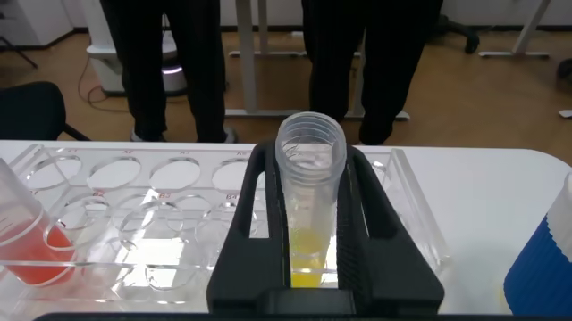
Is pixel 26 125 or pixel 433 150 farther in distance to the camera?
pixel 26 125

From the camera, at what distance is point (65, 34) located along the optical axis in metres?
2.860

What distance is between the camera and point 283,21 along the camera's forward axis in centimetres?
294.8

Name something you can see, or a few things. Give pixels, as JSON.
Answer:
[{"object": "tube", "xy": [311, 165]}]

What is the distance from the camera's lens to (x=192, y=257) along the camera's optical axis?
19.2 centimetres

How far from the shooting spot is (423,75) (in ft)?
6.824

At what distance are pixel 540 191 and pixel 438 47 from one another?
2697mm

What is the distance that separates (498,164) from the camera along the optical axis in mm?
274

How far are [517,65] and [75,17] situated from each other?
158.83 inches

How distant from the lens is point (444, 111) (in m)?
1.708

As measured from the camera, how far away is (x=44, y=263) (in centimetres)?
15.1

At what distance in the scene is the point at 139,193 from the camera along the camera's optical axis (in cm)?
23.9

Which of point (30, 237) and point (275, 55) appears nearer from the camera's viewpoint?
point (30, 237)

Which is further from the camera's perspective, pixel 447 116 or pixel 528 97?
pixel 528 97

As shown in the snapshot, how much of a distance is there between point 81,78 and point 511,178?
8.431 feet

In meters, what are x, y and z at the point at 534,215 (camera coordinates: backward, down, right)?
(-0.228, 0.041, 0.200)

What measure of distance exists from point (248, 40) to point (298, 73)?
0.810 metres

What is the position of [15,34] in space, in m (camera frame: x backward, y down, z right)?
(-2.543, -1.146, -2.369)
